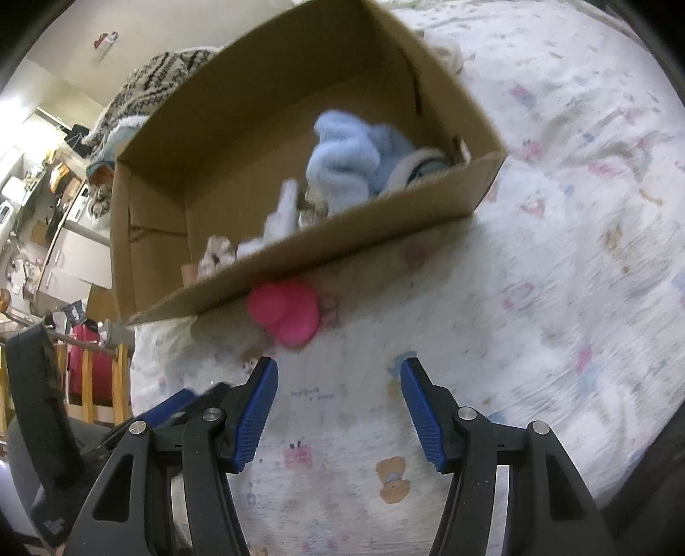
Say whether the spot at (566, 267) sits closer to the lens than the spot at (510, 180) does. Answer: yes
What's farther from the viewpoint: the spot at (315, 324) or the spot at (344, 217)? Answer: the spot at (315, 324)
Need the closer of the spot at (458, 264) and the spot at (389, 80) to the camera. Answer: the spot at (458, 264)
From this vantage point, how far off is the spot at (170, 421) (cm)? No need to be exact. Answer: approximately 11 centimeters
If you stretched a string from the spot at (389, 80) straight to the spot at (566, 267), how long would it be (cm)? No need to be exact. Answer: approximately 21 centimeters
